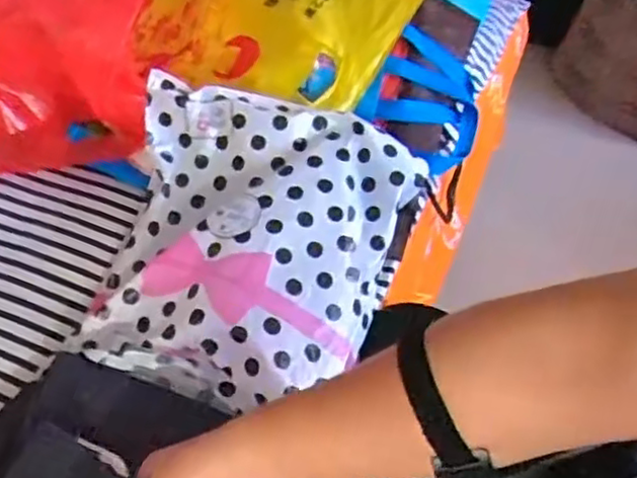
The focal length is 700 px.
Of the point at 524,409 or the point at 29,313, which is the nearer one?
the point at 524,409

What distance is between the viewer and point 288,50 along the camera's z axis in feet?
2.750

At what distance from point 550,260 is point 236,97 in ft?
4.210

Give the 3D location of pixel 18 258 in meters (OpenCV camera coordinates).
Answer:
(-0.332, 0.022, 0.763)

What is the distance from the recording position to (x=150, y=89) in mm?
779

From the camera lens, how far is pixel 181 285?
0.676 m

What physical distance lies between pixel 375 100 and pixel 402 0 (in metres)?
0.128

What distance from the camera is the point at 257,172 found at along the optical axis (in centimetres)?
76.3

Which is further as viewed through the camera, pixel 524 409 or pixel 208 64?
pixel 208 64

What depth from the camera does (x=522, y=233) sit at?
1774mm

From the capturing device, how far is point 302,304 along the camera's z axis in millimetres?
661

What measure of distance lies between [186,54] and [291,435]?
0.566m

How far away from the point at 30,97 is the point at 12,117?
34 millimetres

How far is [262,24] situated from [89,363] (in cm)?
45.7

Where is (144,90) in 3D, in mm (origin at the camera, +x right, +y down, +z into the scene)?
(-203, -173, 805)

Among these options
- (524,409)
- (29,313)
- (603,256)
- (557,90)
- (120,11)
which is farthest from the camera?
(603,256)

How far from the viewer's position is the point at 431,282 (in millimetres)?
1087

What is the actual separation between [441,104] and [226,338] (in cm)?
39.5

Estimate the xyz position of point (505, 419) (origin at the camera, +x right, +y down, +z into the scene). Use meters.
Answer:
(0.110, 0.106, 0.412)

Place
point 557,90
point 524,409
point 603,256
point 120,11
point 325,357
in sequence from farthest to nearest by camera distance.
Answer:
point 603,256, point 557,90, point 120,11, point 325,357, point 524,409

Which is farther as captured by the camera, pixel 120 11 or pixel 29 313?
pixel 120 11

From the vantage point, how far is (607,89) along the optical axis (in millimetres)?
1569

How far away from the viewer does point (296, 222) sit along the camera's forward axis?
68.7 cm
